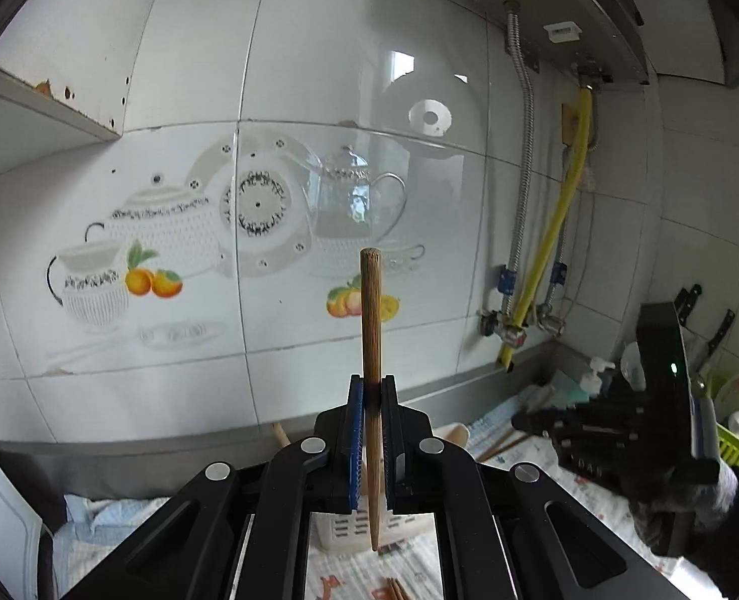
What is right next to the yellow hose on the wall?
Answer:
A braided silver metal hose hangs just to the left of the yellow one.
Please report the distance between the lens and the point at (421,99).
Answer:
Along the camera's viewing axis, the point at (421,99) is 32.1cm out.
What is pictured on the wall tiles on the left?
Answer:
The tiles show pale crockery with dark decorative bands, along with some orange fruit and green leaves.
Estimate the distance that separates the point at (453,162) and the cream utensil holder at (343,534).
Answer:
The Euclidean distance from the point at (453,162) to the cream utensil holder at (343,534) measures 48.1cm.
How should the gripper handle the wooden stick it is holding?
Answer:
Keep a steady, gentle grip on it and move slowly so that its long ends don't knock into the wall or the container.
